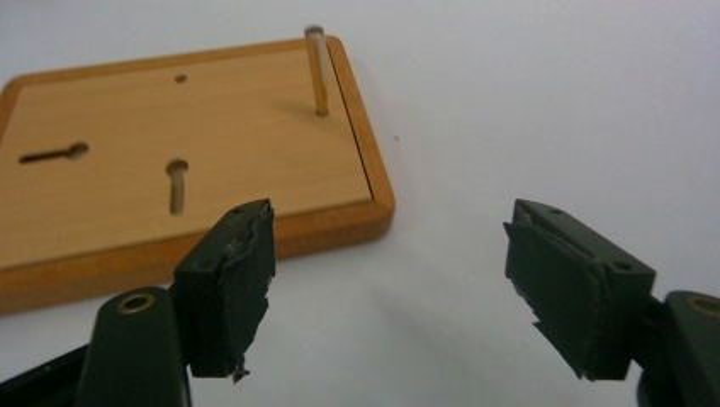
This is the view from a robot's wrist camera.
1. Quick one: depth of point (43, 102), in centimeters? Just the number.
17.6
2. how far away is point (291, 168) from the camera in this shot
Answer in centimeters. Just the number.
15.8
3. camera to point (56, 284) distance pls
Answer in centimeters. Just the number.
13.5
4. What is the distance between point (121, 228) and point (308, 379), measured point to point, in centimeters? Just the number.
9.2
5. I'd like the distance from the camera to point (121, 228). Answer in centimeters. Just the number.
14.2
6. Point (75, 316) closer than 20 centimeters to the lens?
yes
